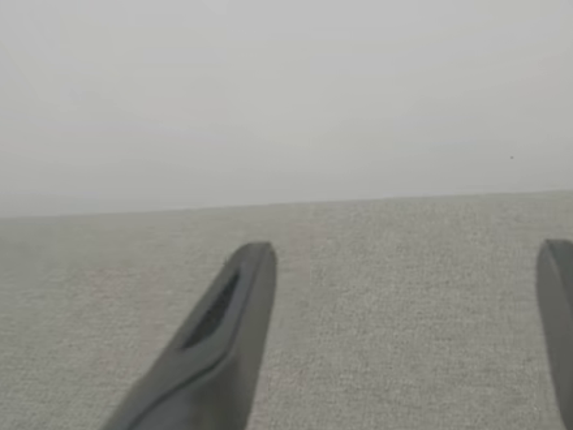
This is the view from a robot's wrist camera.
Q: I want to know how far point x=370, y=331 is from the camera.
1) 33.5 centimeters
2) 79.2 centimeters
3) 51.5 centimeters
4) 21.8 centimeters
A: 1) 33.5 centimeters
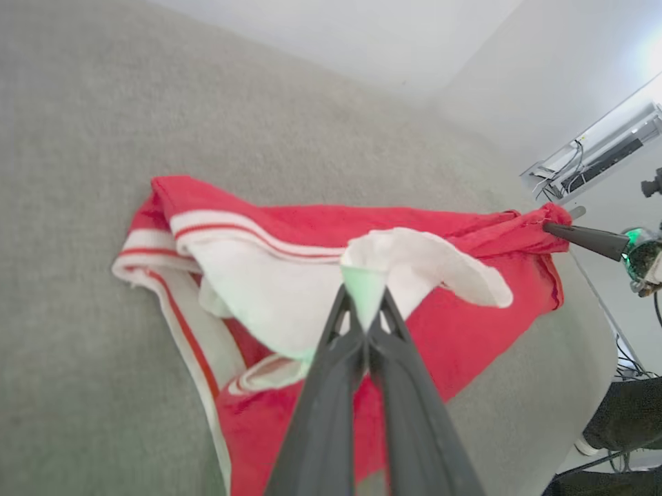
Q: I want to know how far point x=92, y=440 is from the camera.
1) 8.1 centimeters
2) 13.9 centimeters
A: 2) 13.9 centimeters
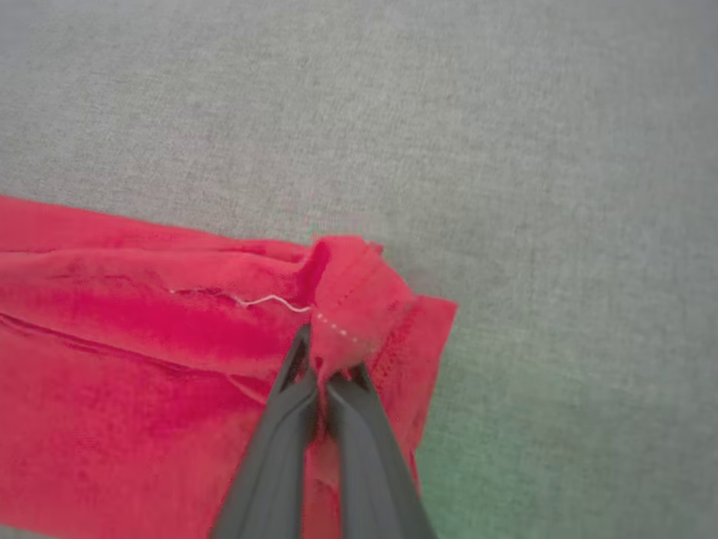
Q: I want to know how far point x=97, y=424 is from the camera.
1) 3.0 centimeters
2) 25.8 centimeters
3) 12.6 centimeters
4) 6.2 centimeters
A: 3) 12.6 centimeters
